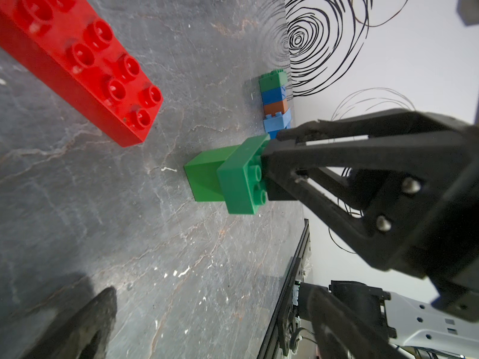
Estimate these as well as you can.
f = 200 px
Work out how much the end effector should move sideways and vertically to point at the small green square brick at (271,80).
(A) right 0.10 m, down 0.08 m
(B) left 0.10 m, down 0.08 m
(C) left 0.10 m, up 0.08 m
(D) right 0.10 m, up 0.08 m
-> D
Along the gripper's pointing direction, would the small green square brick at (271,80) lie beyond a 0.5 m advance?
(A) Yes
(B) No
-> B
